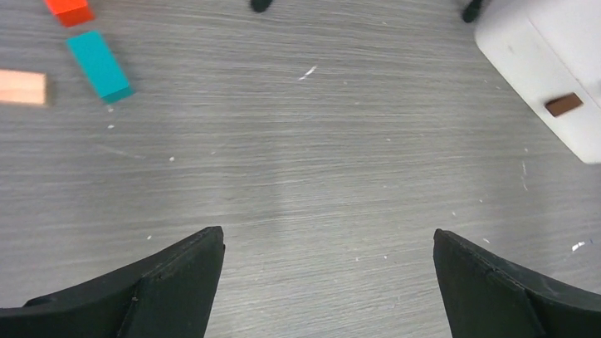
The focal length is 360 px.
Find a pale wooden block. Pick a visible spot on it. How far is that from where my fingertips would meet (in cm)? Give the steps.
Where the fingertips would meet: at (327, 236), depth ≈ 14.9 cm
Pale wooden block: at (13, 86), depth ≈ 27.3 cm
Ahead = object depth − fingertip depth = 27.3 − 14.9 = 12.4 cm
Right of the fingertips ≈ -24.4 cm
Down from the fingertips ≈ -10.0 cm
Straight-line distance = √(ahead² + right² + down²) = √(12.4² + (-24.4)² + (-10.0)²) = 29.1 cm
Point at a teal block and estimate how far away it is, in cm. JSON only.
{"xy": [100, 66], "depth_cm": 28.5}
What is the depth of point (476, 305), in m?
0.105
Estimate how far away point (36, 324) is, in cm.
5.5
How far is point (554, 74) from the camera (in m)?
0.415
